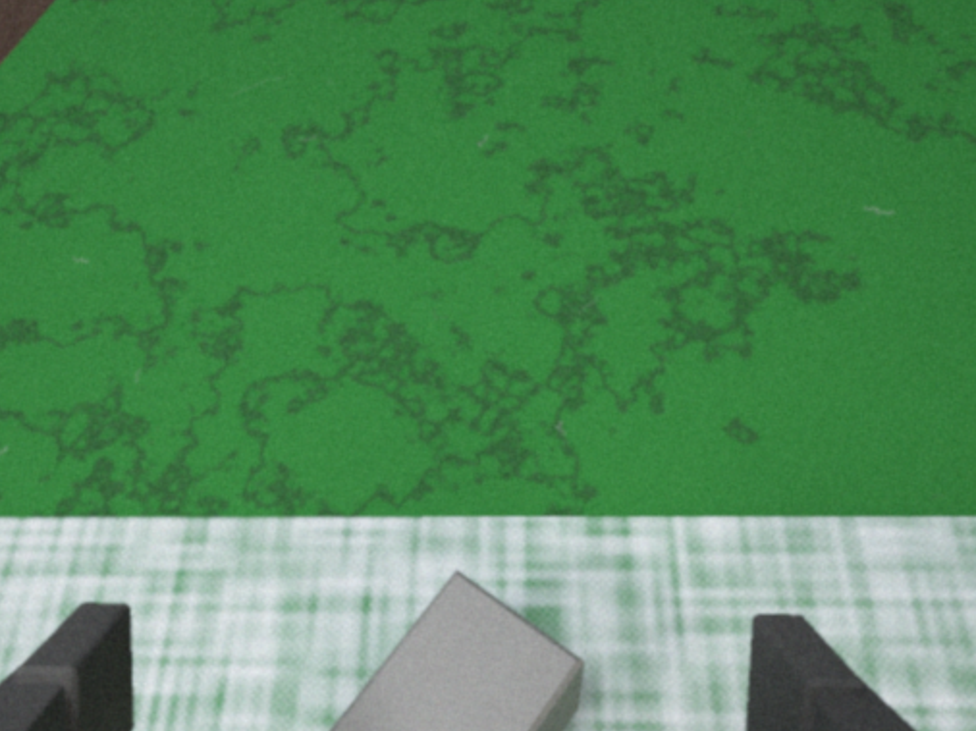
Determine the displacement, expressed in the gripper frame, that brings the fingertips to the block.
right by 2 mm; down by 39 mm; forward by 66 mm

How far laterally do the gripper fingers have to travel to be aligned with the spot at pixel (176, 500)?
left by 70 mm

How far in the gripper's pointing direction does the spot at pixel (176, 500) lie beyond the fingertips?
143 mm

